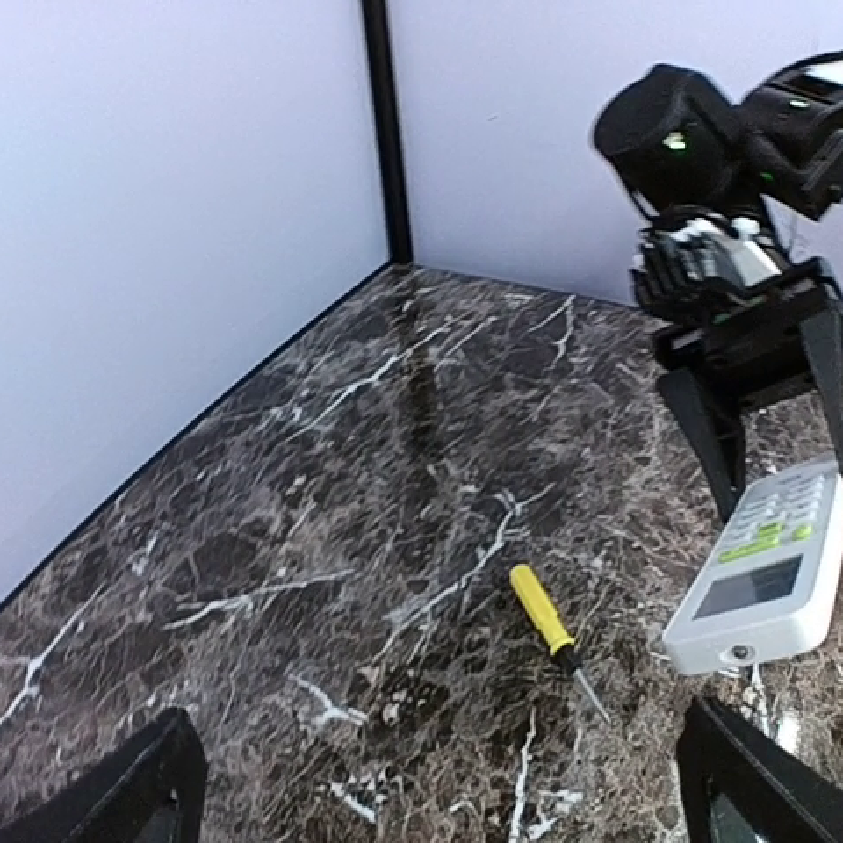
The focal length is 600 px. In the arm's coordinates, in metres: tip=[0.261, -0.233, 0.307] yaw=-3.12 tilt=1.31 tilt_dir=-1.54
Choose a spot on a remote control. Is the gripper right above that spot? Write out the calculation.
Remote control: at (757, 605)
Spot straight below the gripper: below the picture
Gap right in the picture ≈ 0.094 m
Gap up in the picture ≈ 0.052 m
Picture right, in the arm's axes = (cos(yaw), sin(yaw)) = (cos(-3.12), sin(-3.12)) = (-1.000, -0.022)
Picture up, in the arm's axes = (-sin(yaw), cos(yaw)) = (0.022, -1.000)
Move = gap right * picture right + gap up * picture up = 0.094 * (-1.000, -0.022) + 0.052 * (0.022, -1.000) = (-0.093, -0.054) m
Goal = tip + move = (0.261, -0.233) + (-0.093, -0.054) = (0.168, -0.287) m
Distance to move = sqrt((-0.093)^2 + (-0.054)^2) = 0.108 m
Lined up (within 0.02 m)? 0.108 >= 0.02, so no
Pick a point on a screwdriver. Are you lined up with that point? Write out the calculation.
Screwdriver: at (524, 580)
Spot straight below the gripper: below the picture
Gap right in the picture ≈ 0.047 m
Gap up in the picture ≈ 0.235 m
Picture right, in the arm's axes = (cos(yaw), sin(yaw)) = (cos(-3.12), sin(-3.12)) = (-1.000, -0.022)
Picture up, in the arm's axes = (-sin(yaw), cos(yaw)) = (0.022, -1.000)
Move = gap right * picture right + gap up * picture up = 0.047 * (-1.000, -0.022) + 0.235 * (0.022, -1.000) = (-0.042, -0.236) m
Goal = tip + move = (0.261, -0.233) + (-0.042, -0.236) = (0.219, -0.469) m
Distance to move = sqrt((-0.042)^2 + (-0.236)^2) = 0.240 m
Lined up (within 0.02 m)? 0.240 >= 0.02, so no
